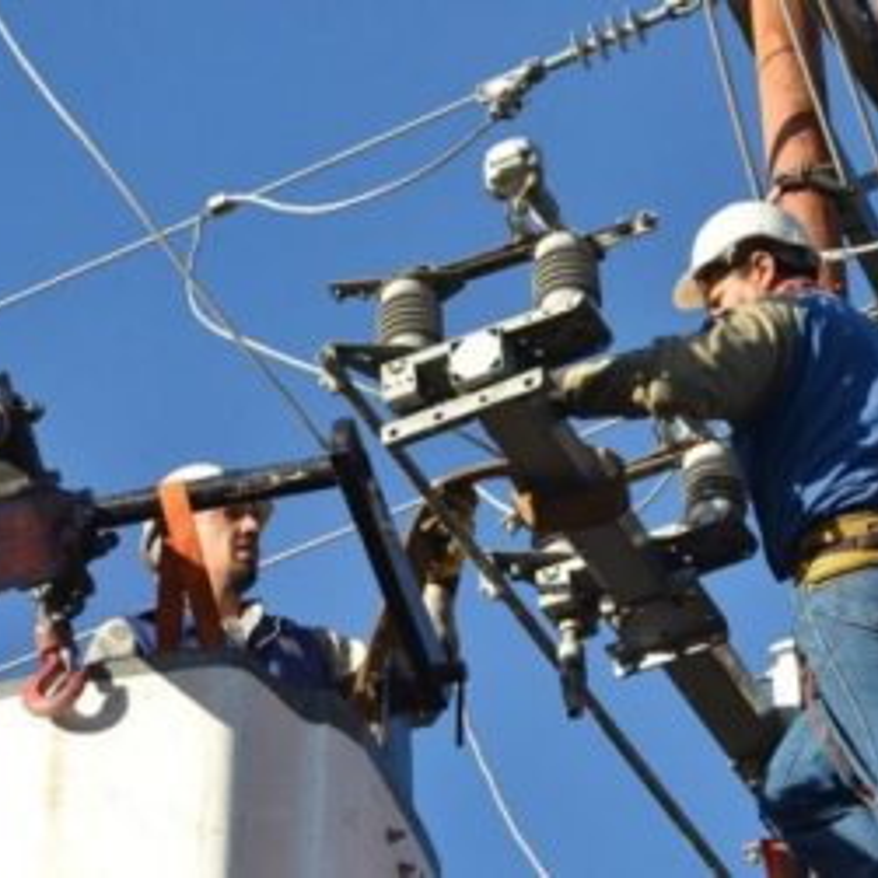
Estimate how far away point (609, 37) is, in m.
9.43
